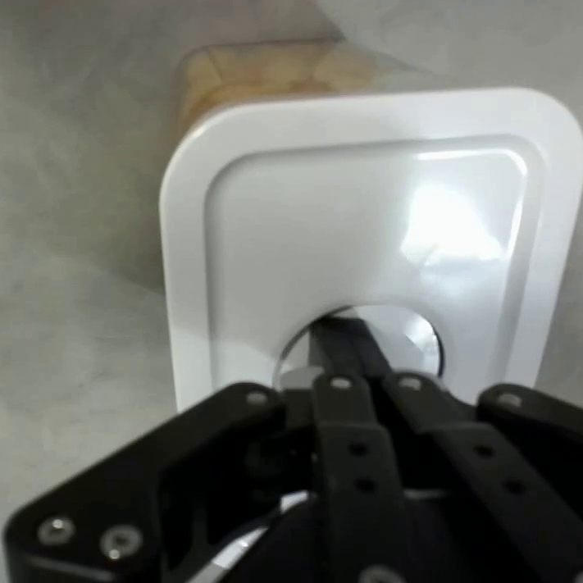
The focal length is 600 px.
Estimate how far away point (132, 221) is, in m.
0.315
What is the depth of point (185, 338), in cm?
16.0
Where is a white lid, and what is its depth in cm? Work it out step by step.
Position in the image: (301, 231)
Endpoints: (163, 258), (571, 240)
Span in the image = sqrt((571 - 163)**2 + (258 - 240)**2) = 408 px
Real span ~ 10.6 cm
Depth = focal length * real span / span in the image = 600 * 10.6 / 408 = 15.6 cm
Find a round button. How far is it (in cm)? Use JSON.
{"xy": [399, 333], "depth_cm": 17.0}
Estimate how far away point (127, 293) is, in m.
0.336
